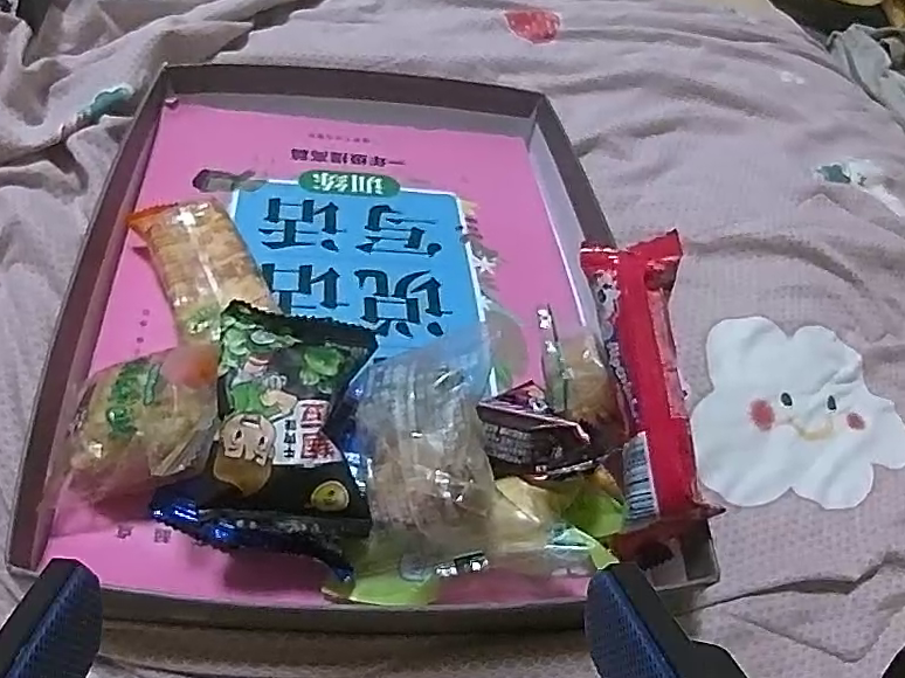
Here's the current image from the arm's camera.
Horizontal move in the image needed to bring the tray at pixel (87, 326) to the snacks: right.
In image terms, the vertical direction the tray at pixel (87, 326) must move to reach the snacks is down.
